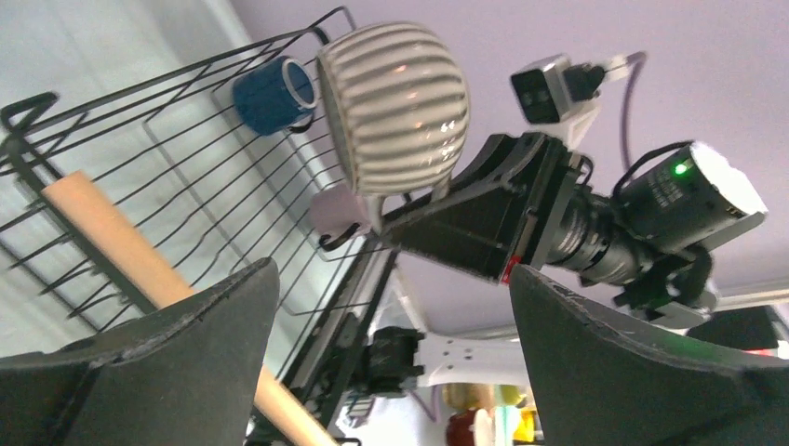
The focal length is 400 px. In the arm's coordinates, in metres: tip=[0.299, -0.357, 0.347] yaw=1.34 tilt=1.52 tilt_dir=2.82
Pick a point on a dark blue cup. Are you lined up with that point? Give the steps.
Dark blue cup: at (274, 101)
Spot straight below the gripper: (5, 379)
Error right in the image ≈ 0.103 m
Error up in the image ≈ 0.359 m
Image right, in the arm's axes = (cos(yaw), sin(yaw)) = (cos(1.34), sin(1.34)) = (0.229, 0.973)
Image up, in the arm's axes = (-sin(yaw), cos(yaw)) = (-0.973, 0.229)
Move = error right × image right + error up × image up = 0.103 × (0.229, 0.973) + 0.359 × (-0.973, 0.229) = (-0.326, 0.182) m
Target = tip + move = (0.299, -0.357) + (-0.326, 0.182) = (-0.027, -0.175) m
Distance to move = √((-0.326)² + 0.182²) = 0.373 m
Lined up (within 0.02 m)? 0.373 ≥ 0.02, so no
